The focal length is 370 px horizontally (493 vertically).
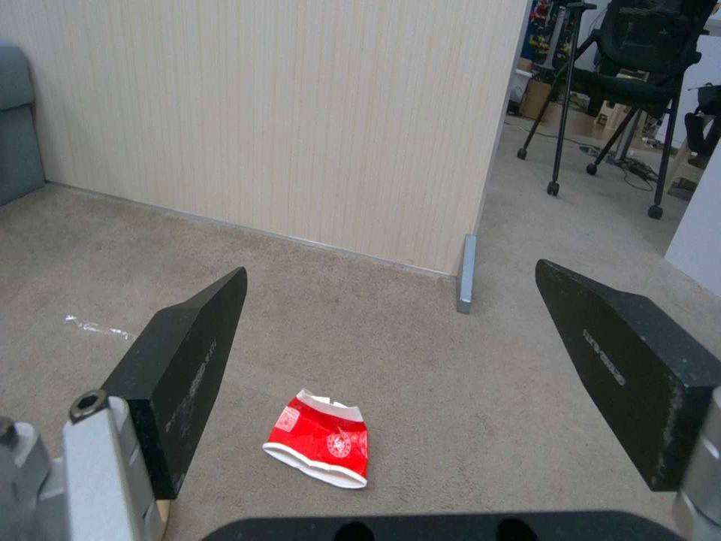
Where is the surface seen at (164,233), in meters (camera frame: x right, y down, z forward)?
(-0.540, -0.080, 0.983)

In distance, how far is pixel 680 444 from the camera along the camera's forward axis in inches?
3.17

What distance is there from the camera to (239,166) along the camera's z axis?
0.998m

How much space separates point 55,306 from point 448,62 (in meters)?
0.928

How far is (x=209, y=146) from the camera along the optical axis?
0.985 m

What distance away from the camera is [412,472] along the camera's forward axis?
0.593 meters

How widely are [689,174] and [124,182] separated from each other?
287.1 cm

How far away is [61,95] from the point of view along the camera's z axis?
963mm

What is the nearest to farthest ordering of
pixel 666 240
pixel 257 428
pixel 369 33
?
pixel 257 428
pixel 369 33
pixel 666 240

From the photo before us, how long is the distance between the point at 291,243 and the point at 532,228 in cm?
95.4

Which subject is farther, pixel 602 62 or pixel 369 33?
pixel 602 62

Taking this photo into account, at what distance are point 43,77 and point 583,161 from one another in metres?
2.757

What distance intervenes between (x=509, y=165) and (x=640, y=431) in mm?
2141

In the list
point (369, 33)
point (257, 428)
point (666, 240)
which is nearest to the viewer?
point (257, 428)

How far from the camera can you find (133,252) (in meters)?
0.901

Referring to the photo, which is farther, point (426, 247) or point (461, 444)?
point (426, 247)

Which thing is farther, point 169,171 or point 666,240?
point 666,240

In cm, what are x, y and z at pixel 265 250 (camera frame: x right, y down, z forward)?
(-26.8, -4.5, 100.0)

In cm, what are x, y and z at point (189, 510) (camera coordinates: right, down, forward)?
(-23.6, 24.2, 49.3)

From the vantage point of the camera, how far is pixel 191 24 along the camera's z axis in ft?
2.830

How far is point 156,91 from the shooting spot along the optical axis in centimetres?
93.5

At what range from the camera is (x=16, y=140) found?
0.957 m

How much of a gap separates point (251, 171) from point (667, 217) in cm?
202.8
